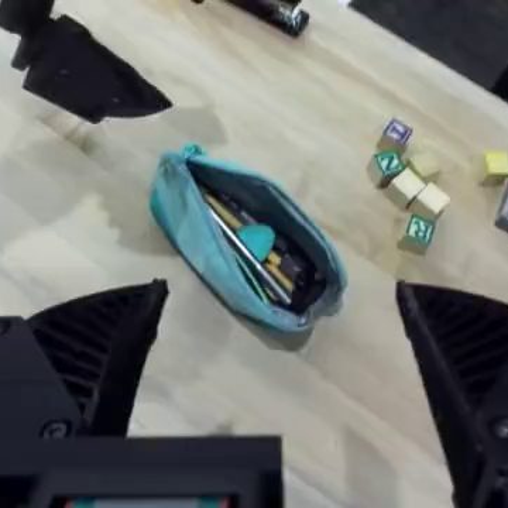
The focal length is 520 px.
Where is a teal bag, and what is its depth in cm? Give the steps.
Pixel: (179, 209)
Opposite edges: (168, 154), (319, 316)
Size in pixels = √((319 - 168)² + (316 - 154)²) = 221 px
Real size ≈ 21.7 cm
Distance = focal length · real size / size in pixels = 520 · 21.7 / 221 = 51.1 cm
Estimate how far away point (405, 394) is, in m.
0.520
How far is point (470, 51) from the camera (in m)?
1.977
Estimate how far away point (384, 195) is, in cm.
61.1
